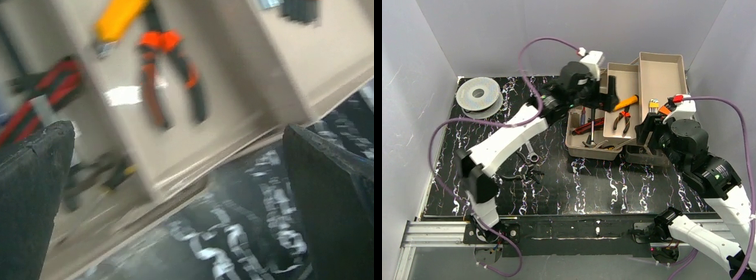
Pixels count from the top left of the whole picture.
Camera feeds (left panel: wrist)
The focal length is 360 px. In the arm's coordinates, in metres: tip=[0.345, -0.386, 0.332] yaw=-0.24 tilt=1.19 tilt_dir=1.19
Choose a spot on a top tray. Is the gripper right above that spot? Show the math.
Top tray: pixel (333, 43)
Going straight down, the gripper lands at: (95, 170)
Error right in the image ≈ 0.210 m
Error up in the image ≈ 0.119 m
Image right, in the arm's axes = (cos(yaw), sin(yaw)) = (cos(-0.24), sin(-0.24)) = (0.971, -0.238)
Image up, in the arm's axes = (-sin(yaw), cos(yaw)) = (0.238, 0.971)
Move = error right × image right + error up × image up = 0.210 × (0.971, -0.238) + 0.119 × (0.238, 0.971) = (0.232, 0.066) m
Target = tip + move = (0.345, -0.386) + (0.232, 0.066) = (0.577, -0.320) m
Length of the move = √(0.232² + 0.066²) = 0.241 m
Lined up (within 0.02 m)? 0.241 ≥ 0.02, so no
